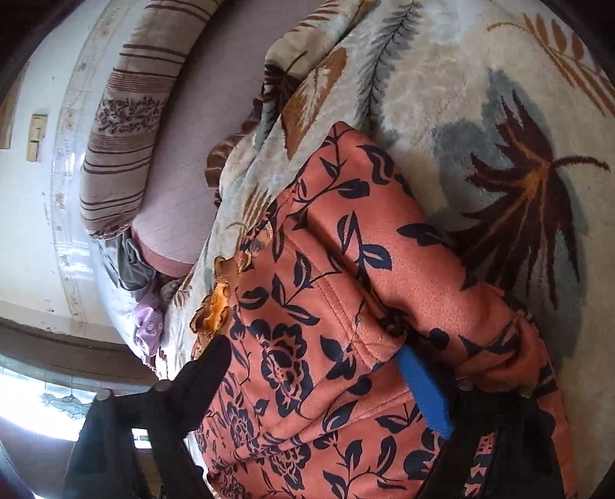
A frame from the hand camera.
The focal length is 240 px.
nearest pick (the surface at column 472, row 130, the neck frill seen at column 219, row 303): the surface at column 472, row 130
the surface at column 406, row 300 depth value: 9.8 cm
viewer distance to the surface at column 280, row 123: 26.1 cm
